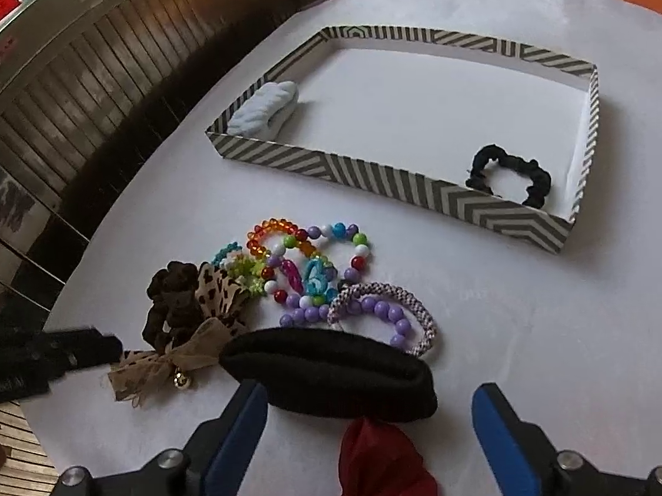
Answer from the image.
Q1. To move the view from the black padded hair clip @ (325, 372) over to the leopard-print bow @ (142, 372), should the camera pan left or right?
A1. left

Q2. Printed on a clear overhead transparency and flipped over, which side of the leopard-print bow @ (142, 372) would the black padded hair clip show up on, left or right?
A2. left

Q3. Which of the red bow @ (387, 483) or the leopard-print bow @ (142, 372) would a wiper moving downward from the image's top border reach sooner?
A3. the leopard-print bow

